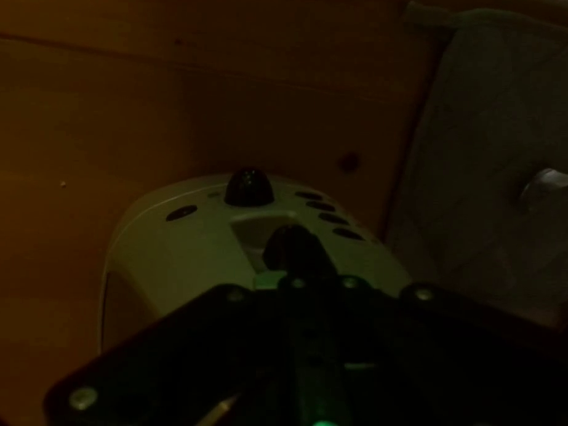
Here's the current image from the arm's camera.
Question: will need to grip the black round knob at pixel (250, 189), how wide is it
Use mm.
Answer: 24 millimetres

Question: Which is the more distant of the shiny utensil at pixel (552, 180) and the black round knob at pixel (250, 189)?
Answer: the shiny utensil

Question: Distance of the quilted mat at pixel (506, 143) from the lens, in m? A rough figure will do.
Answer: 0.33 metres

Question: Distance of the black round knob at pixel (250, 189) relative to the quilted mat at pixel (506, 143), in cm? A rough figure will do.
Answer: 22 centimetres

